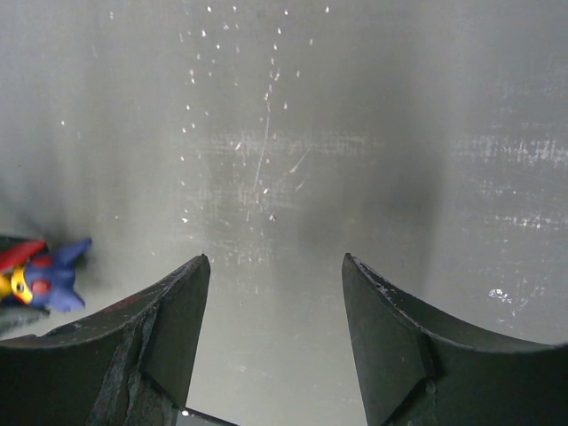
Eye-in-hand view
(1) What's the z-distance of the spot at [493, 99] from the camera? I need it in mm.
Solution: Around 138 millimetres.
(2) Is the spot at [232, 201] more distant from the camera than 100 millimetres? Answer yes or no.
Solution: yes
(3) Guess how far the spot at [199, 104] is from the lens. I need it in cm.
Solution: About 18.8 centimetres.
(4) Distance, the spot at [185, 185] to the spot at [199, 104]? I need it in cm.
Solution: Best guess: 4.7 centimetres.
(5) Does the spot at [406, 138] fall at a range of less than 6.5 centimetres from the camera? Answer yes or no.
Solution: no
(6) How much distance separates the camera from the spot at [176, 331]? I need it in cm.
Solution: About 10.4 centimetres.
